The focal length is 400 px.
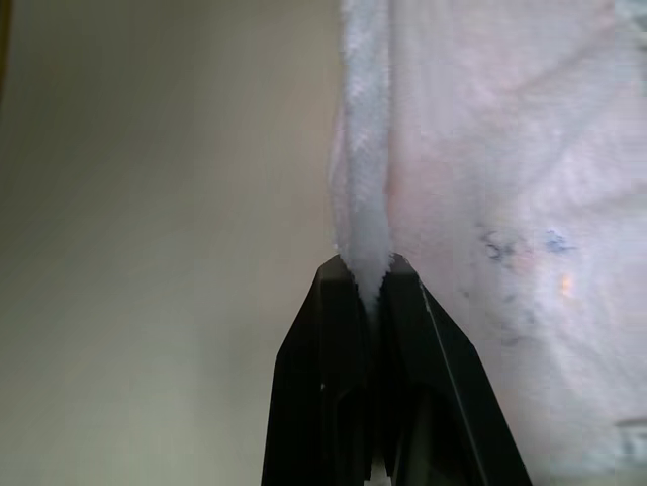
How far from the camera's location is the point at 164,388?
10.3cm

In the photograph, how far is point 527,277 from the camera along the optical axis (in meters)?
0.107

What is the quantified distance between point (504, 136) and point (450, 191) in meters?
0.026

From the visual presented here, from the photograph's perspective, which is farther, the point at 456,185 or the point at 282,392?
the point at 456,185

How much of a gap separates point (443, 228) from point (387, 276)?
41 millimetres

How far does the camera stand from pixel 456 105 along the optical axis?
0.371 feet

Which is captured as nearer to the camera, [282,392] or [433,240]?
[282,392]

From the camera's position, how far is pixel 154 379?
0.340ft

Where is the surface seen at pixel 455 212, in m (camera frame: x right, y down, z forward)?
(0.037, -0.008, 0.109)

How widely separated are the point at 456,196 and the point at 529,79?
0.047m

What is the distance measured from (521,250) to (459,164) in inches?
1.15

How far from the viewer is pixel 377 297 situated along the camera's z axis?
7.3 cm

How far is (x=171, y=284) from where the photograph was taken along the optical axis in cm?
11.2

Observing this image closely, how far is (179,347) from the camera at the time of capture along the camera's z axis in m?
0.106

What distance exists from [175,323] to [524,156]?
10.9cm

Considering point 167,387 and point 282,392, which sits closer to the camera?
point 282,392

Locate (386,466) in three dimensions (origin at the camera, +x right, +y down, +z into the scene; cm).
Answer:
(1.2, 3.8, 6.8)

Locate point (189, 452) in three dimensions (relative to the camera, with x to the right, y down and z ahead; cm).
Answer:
(-3.2, 5.3, 9.9)

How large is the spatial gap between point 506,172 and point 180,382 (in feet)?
0.349

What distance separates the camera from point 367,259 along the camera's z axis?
0.248ft

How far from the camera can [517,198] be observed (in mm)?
112
